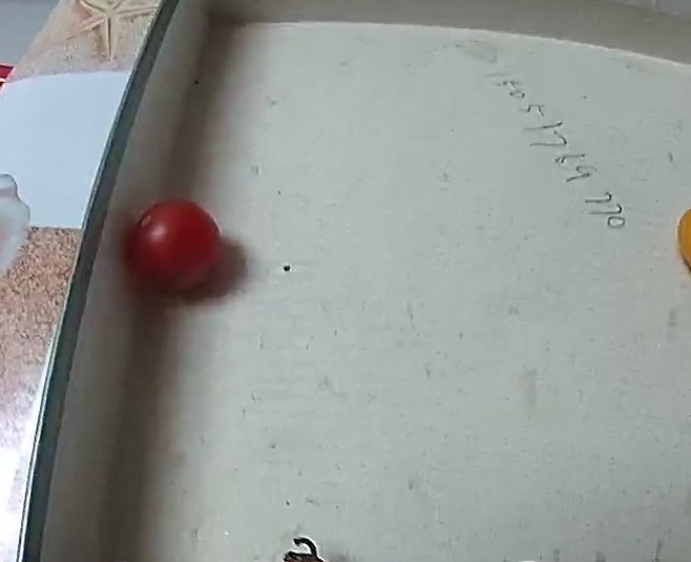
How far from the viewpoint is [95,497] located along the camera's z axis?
0.119 meters

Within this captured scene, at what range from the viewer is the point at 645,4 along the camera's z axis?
192mm

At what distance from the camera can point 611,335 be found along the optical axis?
0.491 feet

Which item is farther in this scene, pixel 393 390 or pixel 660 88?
pixel 660 88

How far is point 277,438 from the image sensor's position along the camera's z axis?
13.8cm

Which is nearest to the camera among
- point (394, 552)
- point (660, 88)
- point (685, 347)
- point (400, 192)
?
point (394, 552)

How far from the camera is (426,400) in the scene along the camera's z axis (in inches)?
5.58

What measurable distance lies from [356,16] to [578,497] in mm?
165

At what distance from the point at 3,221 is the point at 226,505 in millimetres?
112

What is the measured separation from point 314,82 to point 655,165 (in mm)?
105

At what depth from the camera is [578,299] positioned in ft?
0.507

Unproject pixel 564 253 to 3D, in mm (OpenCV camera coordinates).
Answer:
(56, -8, 161)

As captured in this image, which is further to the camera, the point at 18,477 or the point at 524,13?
the point at 524,13

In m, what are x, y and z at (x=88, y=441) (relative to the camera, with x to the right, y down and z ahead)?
(-0.051, 0.031, 0.119)

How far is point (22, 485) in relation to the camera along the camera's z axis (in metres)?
0.136

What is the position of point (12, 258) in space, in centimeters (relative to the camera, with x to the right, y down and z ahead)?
(-9.4, -1.0, 16.8)

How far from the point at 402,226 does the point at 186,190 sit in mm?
59

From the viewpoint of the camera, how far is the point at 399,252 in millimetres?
161

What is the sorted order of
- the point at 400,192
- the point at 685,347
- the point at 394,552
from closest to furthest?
the point at 394,552 < the point at 685,347 < the point at 400,192

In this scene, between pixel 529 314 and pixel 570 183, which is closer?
pixel 529 314

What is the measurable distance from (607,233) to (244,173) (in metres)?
0.099

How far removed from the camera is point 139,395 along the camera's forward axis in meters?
0.141
